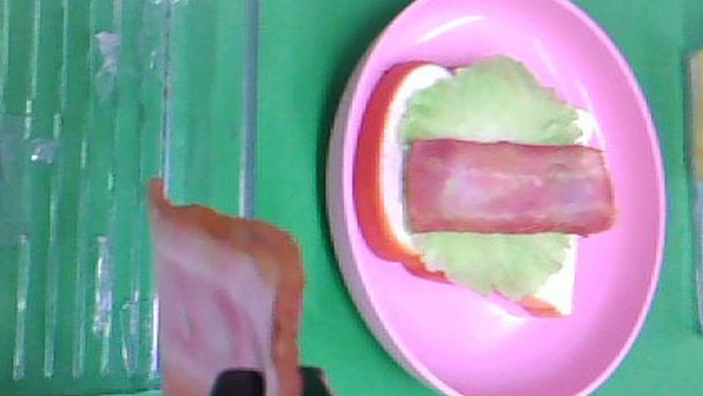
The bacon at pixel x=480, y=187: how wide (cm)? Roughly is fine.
4 cm
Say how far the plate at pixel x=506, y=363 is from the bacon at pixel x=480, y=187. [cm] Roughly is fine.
9 cm
